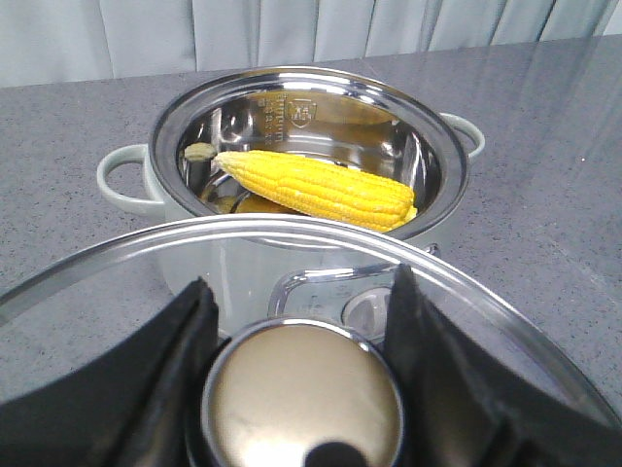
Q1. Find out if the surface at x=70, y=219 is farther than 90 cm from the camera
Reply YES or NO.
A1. NO.

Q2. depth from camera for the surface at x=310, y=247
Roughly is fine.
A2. ~20 cm.

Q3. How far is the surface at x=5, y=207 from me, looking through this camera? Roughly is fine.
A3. ~47 cm.

